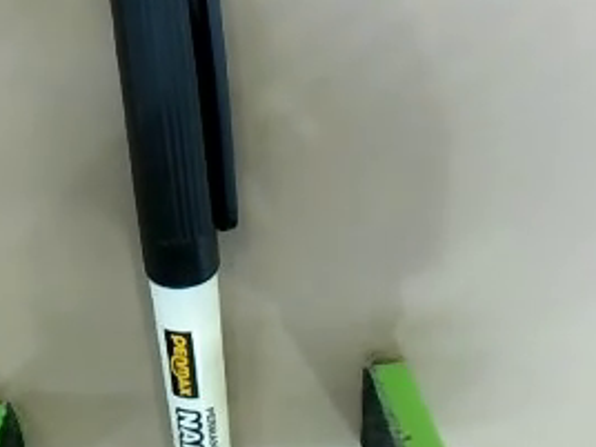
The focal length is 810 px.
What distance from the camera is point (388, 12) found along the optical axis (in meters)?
0.124

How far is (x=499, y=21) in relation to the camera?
0.127m

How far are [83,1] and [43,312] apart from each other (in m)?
0.057

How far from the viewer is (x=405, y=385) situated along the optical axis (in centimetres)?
14.1

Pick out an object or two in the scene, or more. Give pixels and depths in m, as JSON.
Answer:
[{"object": "marker", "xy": [179, 267], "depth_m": 0.127}]

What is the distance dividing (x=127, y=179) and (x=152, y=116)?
17 mm

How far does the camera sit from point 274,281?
14.2cm

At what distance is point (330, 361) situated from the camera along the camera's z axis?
152mm

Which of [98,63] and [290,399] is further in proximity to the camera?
[290,399]

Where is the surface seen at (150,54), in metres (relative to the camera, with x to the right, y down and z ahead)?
(-0.021, -0.024, 0.111)

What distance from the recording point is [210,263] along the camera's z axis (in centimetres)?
12.9

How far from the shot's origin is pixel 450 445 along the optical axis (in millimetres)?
168

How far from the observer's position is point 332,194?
0.447 feet

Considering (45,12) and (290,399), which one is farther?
(290,399)

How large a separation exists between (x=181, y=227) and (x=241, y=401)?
1.82 inches

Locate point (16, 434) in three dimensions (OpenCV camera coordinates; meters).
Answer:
(-0.051, 0.041, 0.142)

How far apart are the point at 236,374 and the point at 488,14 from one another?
3.10 inches
